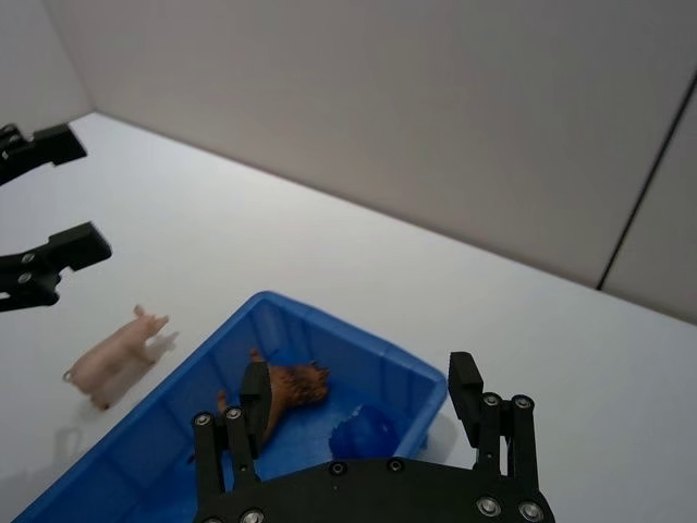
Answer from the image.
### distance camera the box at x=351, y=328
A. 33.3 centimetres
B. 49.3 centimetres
A

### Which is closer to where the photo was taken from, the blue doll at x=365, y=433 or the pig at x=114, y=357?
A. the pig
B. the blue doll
B

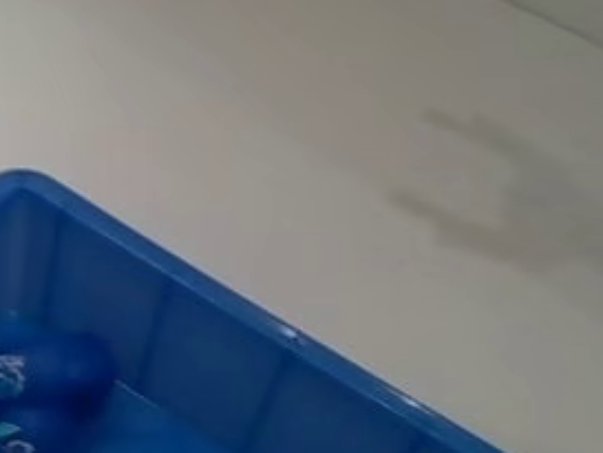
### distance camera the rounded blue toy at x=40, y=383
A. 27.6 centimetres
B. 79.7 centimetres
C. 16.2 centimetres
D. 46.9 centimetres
A

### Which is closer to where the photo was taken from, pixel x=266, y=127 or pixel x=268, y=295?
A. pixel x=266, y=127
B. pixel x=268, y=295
B

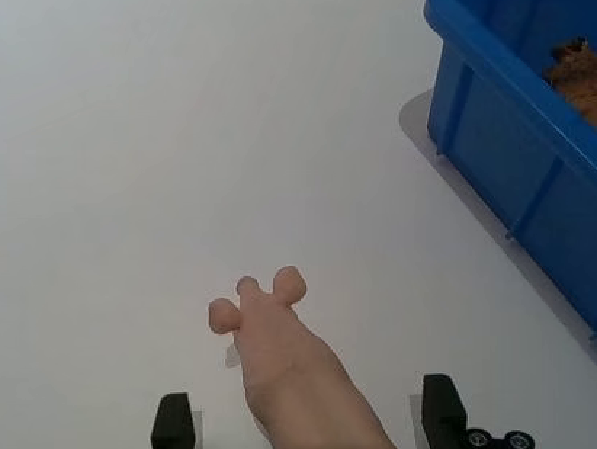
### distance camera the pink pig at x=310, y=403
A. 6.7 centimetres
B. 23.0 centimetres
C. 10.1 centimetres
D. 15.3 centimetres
D

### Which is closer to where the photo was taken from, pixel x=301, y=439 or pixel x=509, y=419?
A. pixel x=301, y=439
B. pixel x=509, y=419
A

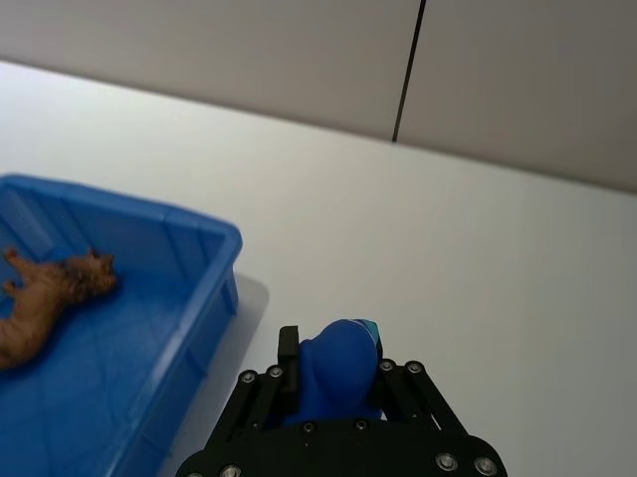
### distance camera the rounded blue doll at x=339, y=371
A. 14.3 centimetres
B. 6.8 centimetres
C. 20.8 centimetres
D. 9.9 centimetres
A

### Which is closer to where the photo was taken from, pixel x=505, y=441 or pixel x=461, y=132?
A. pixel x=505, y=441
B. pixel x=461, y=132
A

